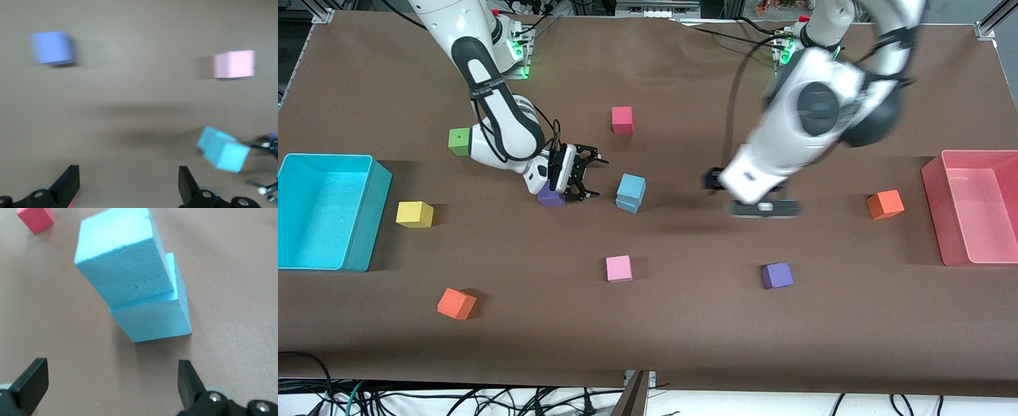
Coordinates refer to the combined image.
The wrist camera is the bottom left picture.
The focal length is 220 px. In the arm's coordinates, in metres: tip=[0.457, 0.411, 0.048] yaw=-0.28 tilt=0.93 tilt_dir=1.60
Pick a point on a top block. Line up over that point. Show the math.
Top block: pixel (119, 251)
Going straight down, the gripper lands at: (141, 387)
Offset right in the image ≈ 0.031 m, ignoring height (the point only appears left of the landing spot because of the viewpoint)
Offset up in the image ≈ 0.047 m
Image right, in the arm's axes = (cos(yaw), sin(yaw)) = (cos(-0.28), sin(-0.28)) = (0.961, -0.276)
Image up, in the arm's axes = (-sin(yaw), cos(yaw)) = (0.276, 0.961)
Move = offset right · image right + offset up · image up = 0.031 · (0.961, -0.276) + 0.047 · (0.276, 0.961) = (0.043, 0.037) m
Goal = tip + move = (0.457, 0.411) + (0.043, 0.037) = (0.500, 0.448) m
Distance to move = √(0.043² + 0.037²) = 0.057 m
Lined up to begin with (within 0.02 m)? 0.057 ≥ 0.02, so no
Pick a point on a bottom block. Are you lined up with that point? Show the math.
Bottom block: pixel (154, 311)
Going straight down, the gripper lands at: (141, 387)
Offset right in the image ≈ 0.032 m
Offset up in the image ≈ 0.045 m
Image right, in the arm's axes = (cos(yaw), sin(yaw)) = (cos(-0.28), sin(-0.28)) = (0.961, -0.276)
Image up, in the arm's axes = (-sin(yaw), cos(yaw)) = (0.276, 0.961)
Move = offset right · image right + offset up · image up = 0.032 · (0.961, -0.276) + 0.045 · (0.276, 0.961) = (0.043, 0.034) m
Goal = tip + move = (0.457, 0.411) + (0.043, 0.034) = (0.500, 0.445) m
Distance to move = √(0.043² + 0.034²) = 0.055 m
Lined up (within 0.02 m)? 0.055 ≥ 0.02, so no
